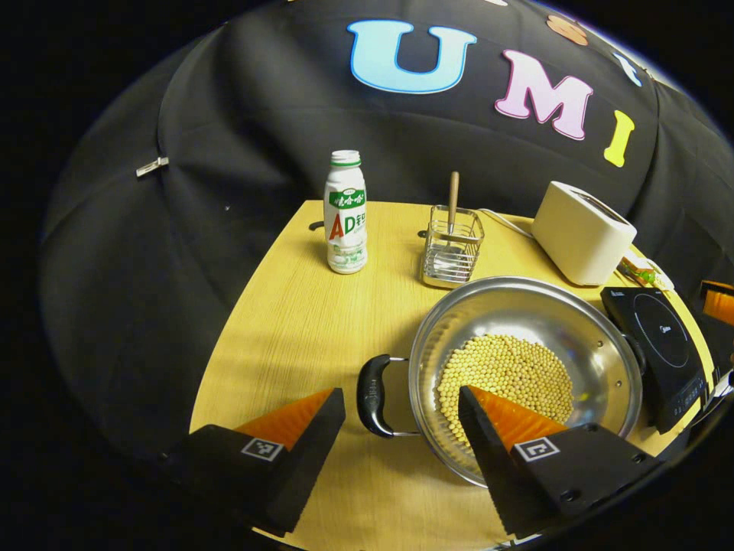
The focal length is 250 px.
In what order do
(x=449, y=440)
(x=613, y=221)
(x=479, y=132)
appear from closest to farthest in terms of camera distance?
(x=449, y=440)
(x=613, y=221)
(x=479, y=132)

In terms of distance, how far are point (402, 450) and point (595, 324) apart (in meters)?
0.280

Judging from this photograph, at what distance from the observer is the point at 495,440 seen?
2.75 inches

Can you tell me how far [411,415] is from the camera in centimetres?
19.7

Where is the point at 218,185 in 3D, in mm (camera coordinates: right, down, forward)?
(-425, -278, 548)

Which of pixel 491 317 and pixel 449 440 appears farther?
pixel 491 317

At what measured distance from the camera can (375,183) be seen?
63.7cm

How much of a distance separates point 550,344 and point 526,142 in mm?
652

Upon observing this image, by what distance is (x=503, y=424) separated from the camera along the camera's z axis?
8.1 cm

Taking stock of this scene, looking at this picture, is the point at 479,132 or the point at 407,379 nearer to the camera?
the point at 407,379

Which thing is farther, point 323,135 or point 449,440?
point 323,135

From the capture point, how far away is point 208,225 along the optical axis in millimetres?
572

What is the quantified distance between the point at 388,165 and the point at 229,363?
61.2 cm

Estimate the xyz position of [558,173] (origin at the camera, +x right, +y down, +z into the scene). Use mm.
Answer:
(602, -393, 555)

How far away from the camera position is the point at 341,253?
0.344m

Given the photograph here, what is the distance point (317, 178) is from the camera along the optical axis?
595 mm

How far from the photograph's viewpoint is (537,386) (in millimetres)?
199

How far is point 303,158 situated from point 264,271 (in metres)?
0.374

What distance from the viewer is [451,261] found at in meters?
0.328

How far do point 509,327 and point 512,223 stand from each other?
390mm

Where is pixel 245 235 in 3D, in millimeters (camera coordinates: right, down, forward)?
(-377, -138, 686)

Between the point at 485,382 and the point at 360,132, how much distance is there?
0.640 meters

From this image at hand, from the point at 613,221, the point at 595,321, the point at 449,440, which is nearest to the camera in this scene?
the point at 449,440
